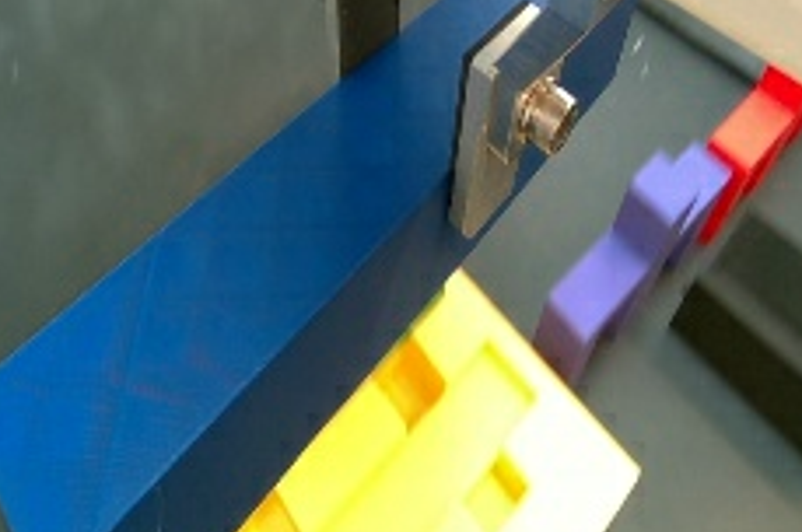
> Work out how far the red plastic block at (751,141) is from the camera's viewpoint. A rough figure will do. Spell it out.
thirty-eight centimetres
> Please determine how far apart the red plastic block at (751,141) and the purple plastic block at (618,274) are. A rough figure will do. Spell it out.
fourteen centimetres
